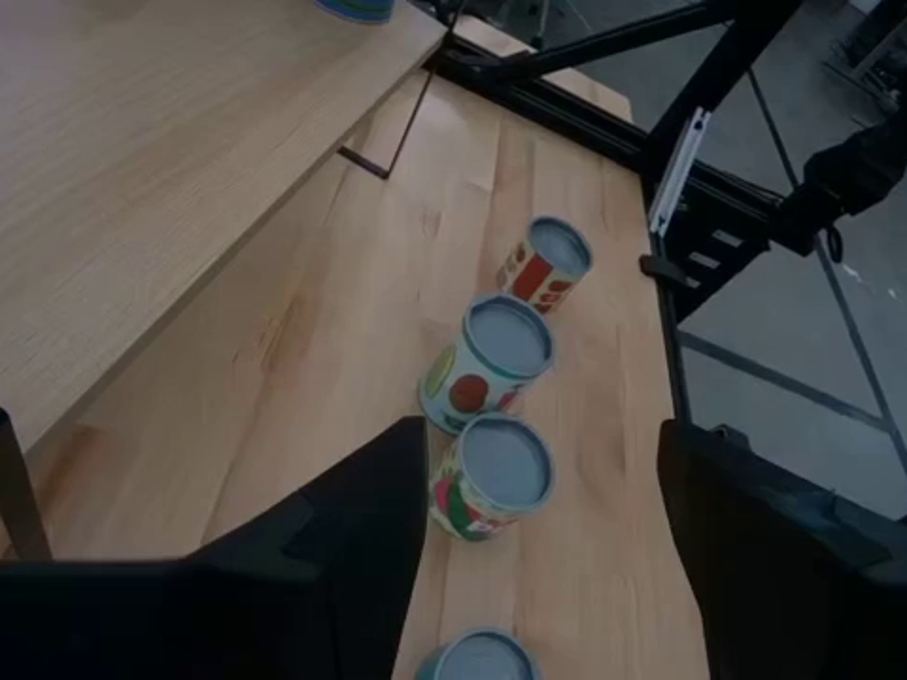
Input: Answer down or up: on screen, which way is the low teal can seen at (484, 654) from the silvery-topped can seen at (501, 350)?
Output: down
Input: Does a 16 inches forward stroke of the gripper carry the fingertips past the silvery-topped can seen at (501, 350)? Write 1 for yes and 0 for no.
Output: 1
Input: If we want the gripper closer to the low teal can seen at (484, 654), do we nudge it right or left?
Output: left
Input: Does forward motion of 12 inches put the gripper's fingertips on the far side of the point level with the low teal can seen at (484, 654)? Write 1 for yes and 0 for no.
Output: 1
